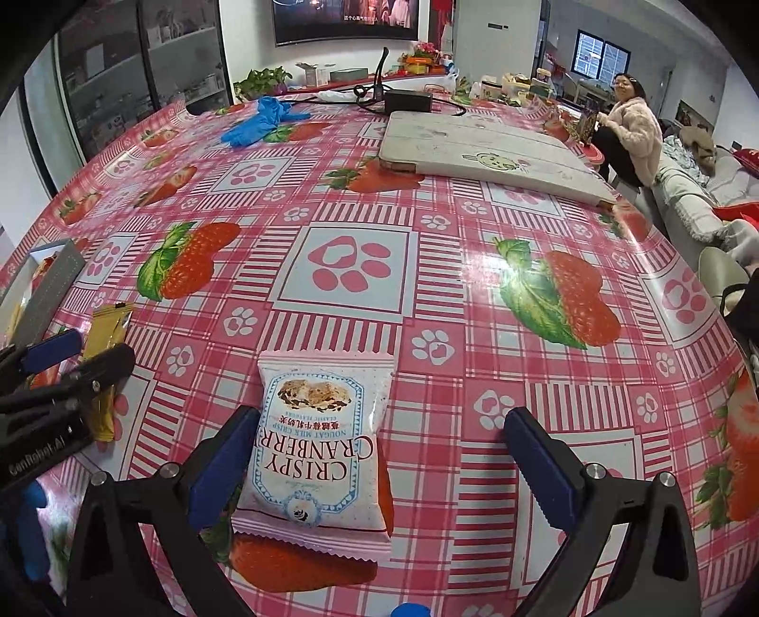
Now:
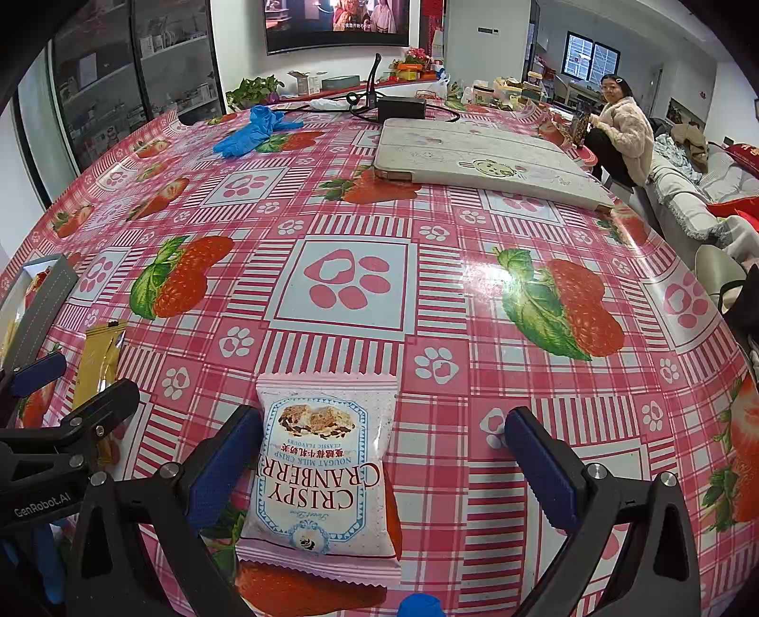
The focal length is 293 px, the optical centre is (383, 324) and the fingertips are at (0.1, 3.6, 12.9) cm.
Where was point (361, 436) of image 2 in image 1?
[356, 410]
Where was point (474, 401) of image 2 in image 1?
[468, 382]
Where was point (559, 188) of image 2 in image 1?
[560, 183]
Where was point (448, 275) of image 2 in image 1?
[447, 262]
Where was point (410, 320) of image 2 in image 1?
[409, 303]
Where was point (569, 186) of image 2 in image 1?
[571, 181]
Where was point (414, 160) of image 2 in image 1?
[419, 151]
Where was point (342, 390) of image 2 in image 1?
[340, 367]
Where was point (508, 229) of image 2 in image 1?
[508, 221]
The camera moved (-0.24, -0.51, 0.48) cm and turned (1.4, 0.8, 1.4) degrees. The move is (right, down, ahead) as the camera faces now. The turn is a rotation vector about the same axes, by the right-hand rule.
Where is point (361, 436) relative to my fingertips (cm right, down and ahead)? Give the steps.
Same point in image 1: (356, 410)
Lens distortion: too large to triangulate
Estimated depth: about 9.4 cm
Right of the camera: about -0.8 cm
Down from the camera: about 3.8 cm
Offset = (right, down, depth) - fingertips = (-0.8, 3.8, 9.4) - (0.1, 3.6, 12.9) = (-0.9, 0.2, -3.5) cm
If I closed now, would that point be between the fingertips? maybe
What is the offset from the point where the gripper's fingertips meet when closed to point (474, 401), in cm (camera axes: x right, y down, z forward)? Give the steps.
Same point in image 1: (468, 382)
Lens distortion: too large to triangulate
Estimated depth: about 11.8 cm
Right of the camera: about 3.9 cm
Down from the camera: about 3.3 cm
Offset = (right, down, depth) - fingertips = (3.9, 3.3, 11.8) - (0.1, 3.6, 12.9) = (3.8, -0.3, -1.1) cm
If I closed now, would that point be between the fingertips? maybe
